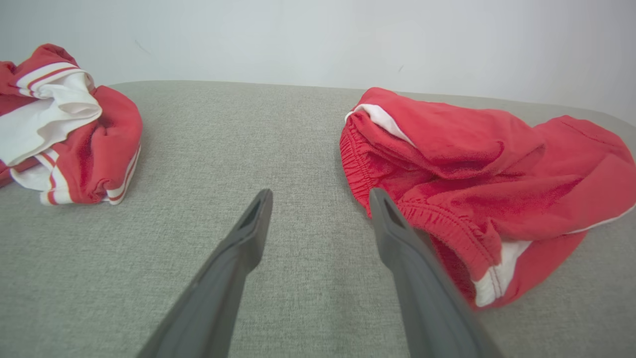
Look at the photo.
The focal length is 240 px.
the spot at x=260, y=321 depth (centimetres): 14.1
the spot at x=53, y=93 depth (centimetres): 19.3
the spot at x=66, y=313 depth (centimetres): 13.3
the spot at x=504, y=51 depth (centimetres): 56.4
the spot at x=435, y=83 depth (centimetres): 60.7
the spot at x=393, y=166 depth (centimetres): 18.7
